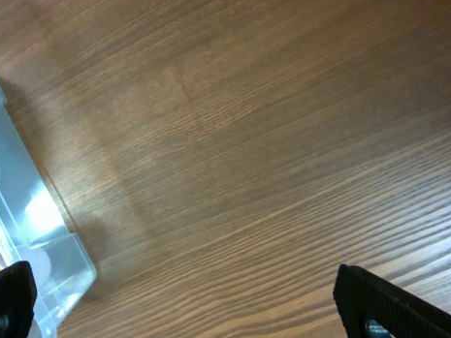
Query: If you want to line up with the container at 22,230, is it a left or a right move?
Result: left
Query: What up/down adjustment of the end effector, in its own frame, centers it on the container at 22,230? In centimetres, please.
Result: down by 13.1 centimetres
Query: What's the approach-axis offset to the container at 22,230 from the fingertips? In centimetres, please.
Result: about 19.7 centimetres
